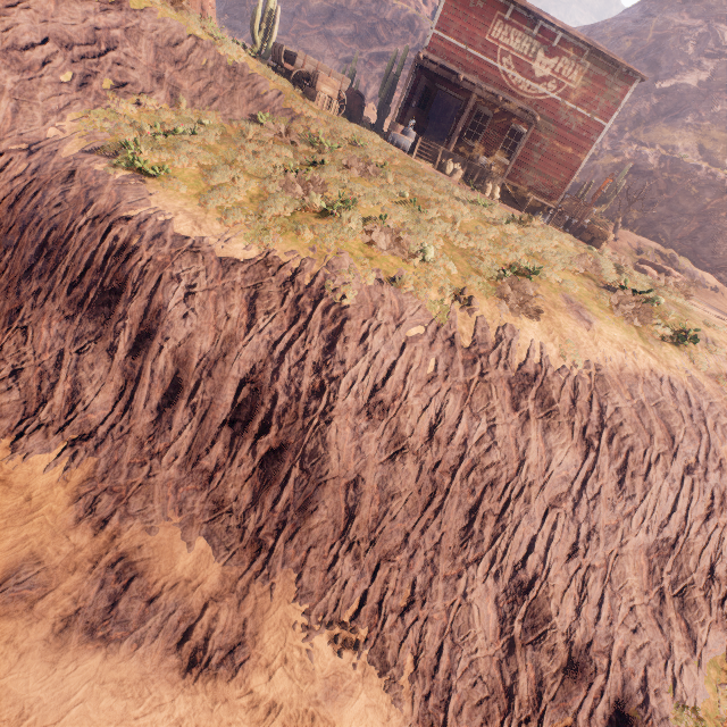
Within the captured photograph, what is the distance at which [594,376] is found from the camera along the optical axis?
334 inches

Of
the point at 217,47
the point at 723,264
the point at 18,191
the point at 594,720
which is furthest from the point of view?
the point at 723,264

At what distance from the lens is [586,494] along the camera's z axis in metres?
7.53

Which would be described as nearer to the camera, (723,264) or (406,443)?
(406,443)

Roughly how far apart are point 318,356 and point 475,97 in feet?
54.3

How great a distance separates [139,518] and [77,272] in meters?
5.29

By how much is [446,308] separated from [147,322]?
6.37 m

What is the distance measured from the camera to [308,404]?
24.1ft

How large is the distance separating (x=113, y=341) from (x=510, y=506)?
883cm

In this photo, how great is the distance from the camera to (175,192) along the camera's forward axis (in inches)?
344

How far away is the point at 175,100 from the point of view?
11.9 metres

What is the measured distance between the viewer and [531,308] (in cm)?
891

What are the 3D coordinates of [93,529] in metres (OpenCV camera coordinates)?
(-4.97, 3.07, 6.70)

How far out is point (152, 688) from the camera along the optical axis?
5477 millimetres

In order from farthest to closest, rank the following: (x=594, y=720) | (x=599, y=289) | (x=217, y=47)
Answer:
(x=217, y=47) → (x=599, y=289) → (x=594, y=720)

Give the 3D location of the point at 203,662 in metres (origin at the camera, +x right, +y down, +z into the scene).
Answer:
(-2.60, 4.87, 5.91)

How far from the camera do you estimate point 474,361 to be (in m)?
7.85

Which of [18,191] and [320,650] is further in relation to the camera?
[18,191]

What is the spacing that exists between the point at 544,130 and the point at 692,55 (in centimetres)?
3831

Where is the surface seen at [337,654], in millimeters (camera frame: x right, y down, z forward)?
(-458, 5216, 6508)

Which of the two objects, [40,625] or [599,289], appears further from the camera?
[599,289]

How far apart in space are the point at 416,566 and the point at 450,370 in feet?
13.1

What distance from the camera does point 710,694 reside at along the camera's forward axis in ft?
22.5
